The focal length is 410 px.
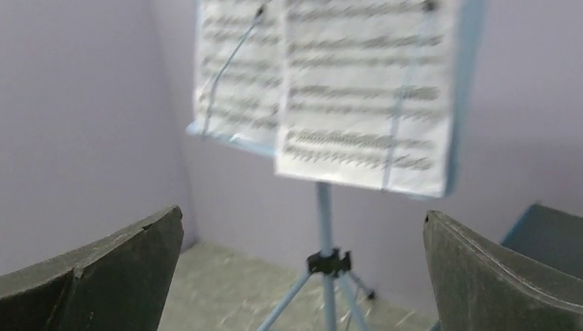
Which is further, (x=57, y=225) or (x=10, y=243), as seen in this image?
(x=57, y=225)

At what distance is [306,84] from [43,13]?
0.602 metres

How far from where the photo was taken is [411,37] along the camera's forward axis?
407mm

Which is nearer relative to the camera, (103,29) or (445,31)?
(445,31)

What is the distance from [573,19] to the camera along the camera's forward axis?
21.15 inches

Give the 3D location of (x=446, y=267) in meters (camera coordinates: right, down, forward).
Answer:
(0.046, 0.030, 0.118)

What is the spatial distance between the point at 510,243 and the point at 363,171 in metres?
0.240

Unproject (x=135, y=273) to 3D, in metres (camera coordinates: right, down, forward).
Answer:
(-0.042, 0.029, 0.115)

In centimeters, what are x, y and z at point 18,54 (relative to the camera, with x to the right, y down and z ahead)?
(-49.2, -20.0, 76.9)

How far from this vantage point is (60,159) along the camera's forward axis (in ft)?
2.824

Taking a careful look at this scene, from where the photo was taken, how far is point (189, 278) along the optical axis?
40.87 inches

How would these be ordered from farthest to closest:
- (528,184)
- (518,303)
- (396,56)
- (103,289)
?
(528,184) → (396,56) → (103,289) → (518,303)

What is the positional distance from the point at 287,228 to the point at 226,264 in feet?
0.659

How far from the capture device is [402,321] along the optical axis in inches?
32.99

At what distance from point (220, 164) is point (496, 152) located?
2.151 feet

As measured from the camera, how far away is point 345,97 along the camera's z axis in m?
0.457

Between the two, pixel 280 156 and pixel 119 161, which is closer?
pixel 280 156

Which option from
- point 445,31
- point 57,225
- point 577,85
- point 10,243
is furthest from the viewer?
point 57,225

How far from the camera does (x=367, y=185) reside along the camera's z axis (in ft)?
1.443

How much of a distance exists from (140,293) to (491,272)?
9.2 centimetres

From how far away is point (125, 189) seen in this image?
1.001 meters

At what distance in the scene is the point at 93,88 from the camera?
2.943 feet

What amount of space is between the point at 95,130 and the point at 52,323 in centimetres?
92.2
